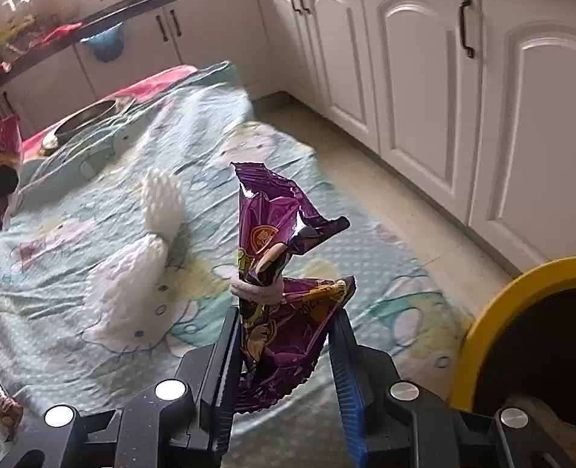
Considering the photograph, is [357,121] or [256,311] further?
[357,121]

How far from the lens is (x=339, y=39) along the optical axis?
1038 millimetres

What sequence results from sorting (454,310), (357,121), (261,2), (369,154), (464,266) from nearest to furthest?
(454,310) → (464,266) → (357,121) → (369,154) → (261,2)

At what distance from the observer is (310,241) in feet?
0.36

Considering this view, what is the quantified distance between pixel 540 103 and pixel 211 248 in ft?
1.90

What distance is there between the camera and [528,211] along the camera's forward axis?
0.63 metres

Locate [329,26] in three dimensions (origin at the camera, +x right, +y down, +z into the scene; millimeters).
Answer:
(134, -660, 1041)

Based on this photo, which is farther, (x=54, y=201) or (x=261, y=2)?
(x=261, y=2)

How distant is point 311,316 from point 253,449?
0.318 feet

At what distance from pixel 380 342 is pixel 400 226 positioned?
0.89 m

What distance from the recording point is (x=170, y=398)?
0.07 metres

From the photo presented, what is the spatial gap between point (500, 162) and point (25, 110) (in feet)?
5.81

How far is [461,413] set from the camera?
0.07 metres

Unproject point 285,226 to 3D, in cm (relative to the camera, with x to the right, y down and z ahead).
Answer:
(-0.1, -0.2, 11.3)

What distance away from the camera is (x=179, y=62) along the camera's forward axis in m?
1.46

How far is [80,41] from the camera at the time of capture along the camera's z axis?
1224 millimetres

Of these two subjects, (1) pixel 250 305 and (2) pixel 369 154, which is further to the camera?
(2) pixel 369 154

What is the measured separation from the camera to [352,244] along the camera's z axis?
0.26 metres

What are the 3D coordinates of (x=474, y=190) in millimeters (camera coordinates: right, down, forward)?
(430, -99, 773)

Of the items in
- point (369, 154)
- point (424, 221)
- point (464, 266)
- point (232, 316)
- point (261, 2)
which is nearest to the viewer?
point (232, 316)

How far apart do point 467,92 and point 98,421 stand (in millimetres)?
786

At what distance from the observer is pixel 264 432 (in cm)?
16.8

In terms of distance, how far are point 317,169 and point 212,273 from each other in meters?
0.13
